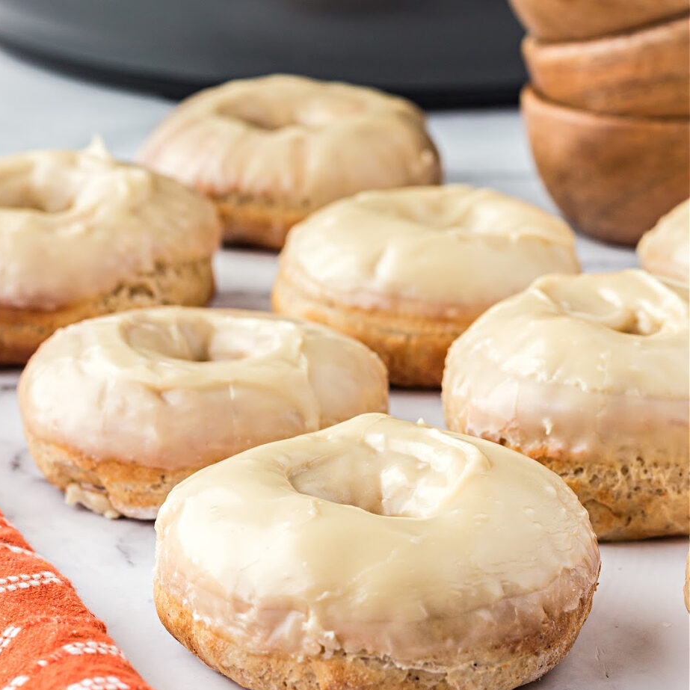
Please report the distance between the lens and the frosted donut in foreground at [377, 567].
It's roughly 340 millimeters from the lens.
